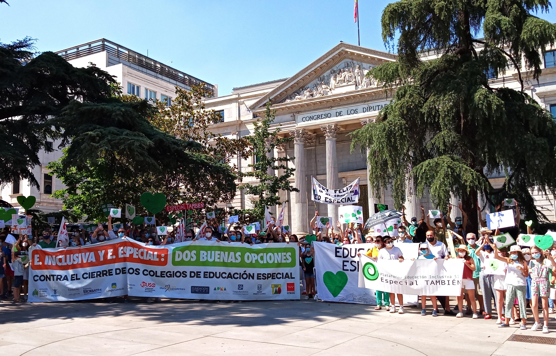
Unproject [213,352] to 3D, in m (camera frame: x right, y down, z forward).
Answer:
(-0.96, 2.59, 7.50)

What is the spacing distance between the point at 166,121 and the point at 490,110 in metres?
18.5

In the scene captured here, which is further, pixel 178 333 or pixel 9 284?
pixel 9 284

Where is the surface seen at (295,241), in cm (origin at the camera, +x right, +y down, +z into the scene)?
(53, 186, 1493)

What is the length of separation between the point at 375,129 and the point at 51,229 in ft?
42.2

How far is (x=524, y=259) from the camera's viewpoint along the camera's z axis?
10023mm

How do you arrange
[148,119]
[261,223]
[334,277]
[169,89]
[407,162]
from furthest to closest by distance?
[169,89] > [261,223] > [148,119] > [407,162] > [334,277]

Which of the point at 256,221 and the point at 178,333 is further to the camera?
the point at 256,221

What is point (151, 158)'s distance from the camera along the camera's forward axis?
606 inches

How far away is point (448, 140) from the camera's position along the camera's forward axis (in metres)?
14.5

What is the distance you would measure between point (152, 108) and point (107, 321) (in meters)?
9.90

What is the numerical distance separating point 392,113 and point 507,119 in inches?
129

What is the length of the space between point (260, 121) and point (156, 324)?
35619 mm

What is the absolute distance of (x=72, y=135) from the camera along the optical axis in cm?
1644

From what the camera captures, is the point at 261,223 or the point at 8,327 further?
the point at 261,223

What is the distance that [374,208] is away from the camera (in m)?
18.1

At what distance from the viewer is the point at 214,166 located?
1861 cm

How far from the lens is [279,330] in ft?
30.4

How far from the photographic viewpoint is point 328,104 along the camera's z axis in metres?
42.3

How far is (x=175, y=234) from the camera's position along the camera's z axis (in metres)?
18.6

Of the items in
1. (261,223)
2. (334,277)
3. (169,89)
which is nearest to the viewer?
(334,277)

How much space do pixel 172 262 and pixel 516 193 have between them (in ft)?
34.8

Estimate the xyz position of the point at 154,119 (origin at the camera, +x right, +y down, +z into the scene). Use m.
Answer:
(-6.78, -3.25, 27.88)
